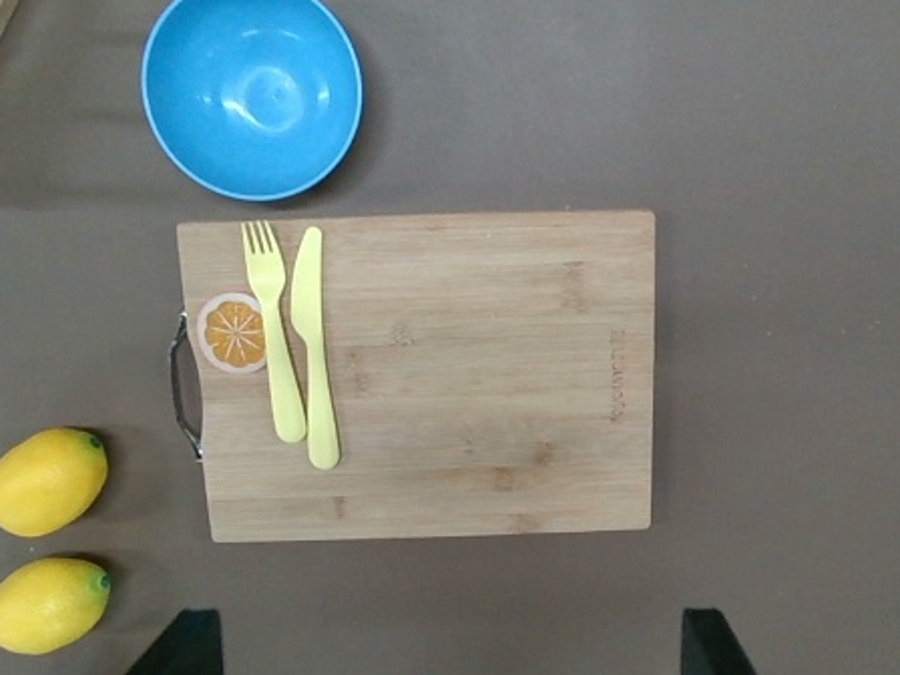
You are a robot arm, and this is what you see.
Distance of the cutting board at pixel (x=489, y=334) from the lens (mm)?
551 mm
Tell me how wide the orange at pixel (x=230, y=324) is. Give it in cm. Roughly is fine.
5 cm
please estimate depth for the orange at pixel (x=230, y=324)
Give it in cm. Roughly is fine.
54 cm
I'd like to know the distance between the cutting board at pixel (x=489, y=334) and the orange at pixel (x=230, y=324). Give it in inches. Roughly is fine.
7 in
